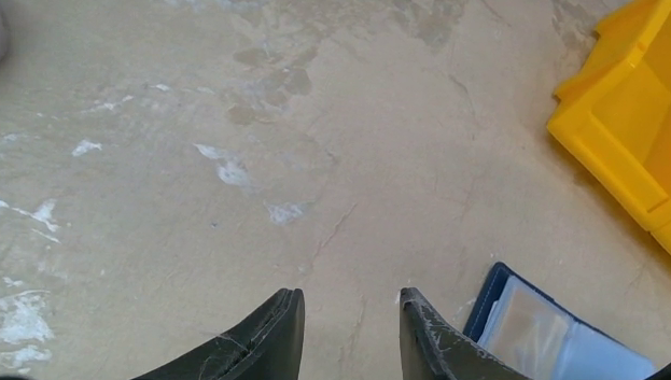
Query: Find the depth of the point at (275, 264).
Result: 263 millimeters
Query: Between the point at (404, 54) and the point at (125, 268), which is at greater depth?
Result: the point at (404, 54)
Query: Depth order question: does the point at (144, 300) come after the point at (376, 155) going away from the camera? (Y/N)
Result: N
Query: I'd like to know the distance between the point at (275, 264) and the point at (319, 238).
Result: 30 millimeters
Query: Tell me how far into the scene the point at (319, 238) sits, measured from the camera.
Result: 276 millimeters
